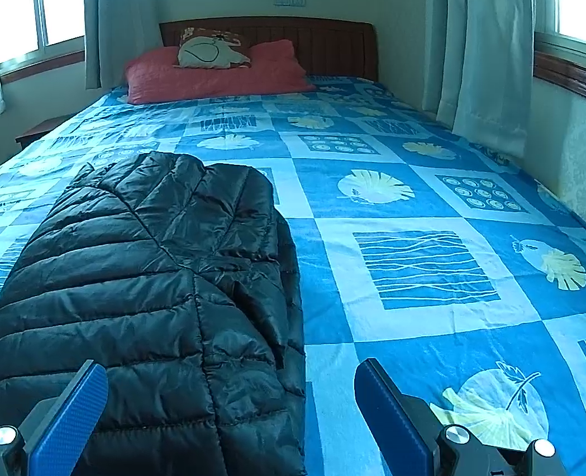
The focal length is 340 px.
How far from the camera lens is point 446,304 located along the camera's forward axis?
1.139ft

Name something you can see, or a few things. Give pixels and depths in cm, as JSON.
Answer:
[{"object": "wooden headboard", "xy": [332, 41], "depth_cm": 165.2}]

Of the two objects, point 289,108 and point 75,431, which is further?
point 289,108

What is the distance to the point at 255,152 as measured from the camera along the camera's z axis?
2.317 feet

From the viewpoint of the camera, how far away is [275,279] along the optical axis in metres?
0.241

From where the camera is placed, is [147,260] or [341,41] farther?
[341,41]

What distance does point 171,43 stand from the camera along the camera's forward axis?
154.1 cm

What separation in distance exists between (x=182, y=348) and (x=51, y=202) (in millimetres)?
520

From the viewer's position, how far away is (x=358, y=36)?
1.651 metres

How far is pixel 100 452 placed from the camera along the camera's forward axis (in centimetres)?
12.3

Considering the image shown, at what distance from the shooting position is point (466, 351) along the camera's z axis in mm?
292

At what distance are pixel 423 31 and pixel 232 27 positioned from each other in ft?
3.217

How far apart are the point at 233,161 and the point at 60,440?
63.5 cm

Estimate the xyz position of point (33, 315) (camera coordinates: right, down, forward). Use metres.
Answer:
(-0.169, 0.048, 0.174)

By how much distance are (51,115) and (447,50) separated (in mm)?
2107

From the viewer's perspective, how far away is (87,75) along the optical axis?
1489mm

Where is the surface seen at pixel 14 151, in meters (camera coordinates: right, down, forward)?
(-1.838, -0.658, 1.703)

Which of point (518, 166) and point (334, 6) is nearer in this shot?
point (518, 166)
